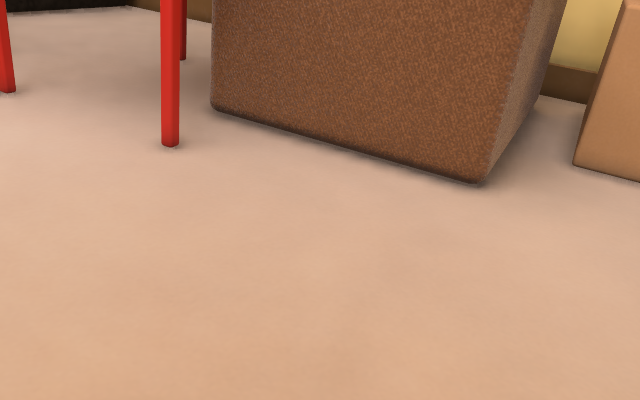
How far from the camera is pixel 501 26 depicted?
2.562ft

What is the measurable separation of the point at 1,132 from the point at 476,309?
76.5cm

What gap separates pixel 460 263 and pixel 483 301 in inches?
3.01

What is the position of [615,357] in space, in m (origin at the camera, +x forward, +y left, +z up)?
(0.537, -0.293, -0.156)

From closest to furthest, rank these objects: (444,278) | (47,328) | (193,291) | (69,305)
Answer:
1. (47,328)
2. (69,305)
3. (193,291)
4. (444,278)

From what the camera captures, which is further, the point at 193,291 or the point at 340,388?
the point at 193,291

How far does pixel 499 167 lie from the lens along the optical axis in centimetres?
99.4

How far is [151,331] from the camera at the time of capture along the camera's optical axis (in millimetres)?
491

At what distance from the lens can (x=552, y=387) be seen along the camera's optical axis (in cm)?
48.8

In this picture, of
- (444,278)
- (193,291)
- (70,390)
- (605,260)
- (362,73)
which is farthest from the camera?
(362,73)

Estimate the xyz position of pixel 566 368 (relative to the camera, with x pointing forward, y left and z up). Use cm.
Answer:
(51.3, -23.4, -16.0)

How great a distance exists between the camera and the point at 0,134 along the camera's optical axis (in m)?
0.85

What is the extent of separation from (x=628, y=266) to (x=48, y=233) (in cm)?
72.2

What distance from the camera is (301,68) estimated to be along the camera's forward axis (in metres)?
0.95

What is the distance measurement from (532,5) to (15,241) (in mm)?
734

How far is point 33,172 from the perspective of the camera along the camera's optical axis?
2.457 feet

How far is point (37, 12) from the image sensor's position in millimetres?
1826

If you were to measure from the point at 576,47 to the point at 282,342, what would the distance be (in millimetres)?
1449

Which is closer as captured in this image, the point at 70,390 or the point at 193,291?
the point at 70,390

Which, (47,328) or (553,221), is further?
(553,221)

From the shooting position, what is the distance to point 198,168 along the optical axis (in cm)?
82.8

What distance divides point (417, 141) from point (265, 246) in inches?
14.65

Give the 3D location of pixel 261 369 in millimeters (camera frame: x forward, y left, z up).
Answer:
(464, 50, -146)
